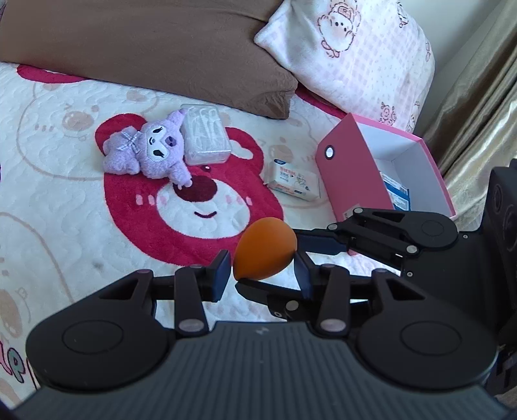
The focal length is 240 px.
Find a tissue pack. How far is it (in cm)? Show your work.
Pixel: (294, 181)
Edges: (266, 171), (319, 189)
Apparent size = sqrt((319 - 266)^2 + (189 - 171)^2) = 56 px
Physical size: about 8.7 cm
Depth = focal length * physical size / apparent size = 240 * 8.7 / 56 = 37.3 cm
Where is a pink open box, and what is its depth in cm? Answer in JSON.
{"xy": [349, 168], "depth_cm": 34.9}
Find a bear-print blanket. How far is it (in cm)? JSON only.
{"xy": [65, 194], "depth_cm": 20.8}
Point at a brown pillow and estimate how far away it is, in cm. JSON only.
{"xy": [145, 48], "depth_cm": 27.5}
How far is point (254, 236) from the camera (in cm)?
14.9
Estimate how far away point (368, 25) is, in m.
0.375
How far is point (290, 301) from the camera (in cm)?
12.7
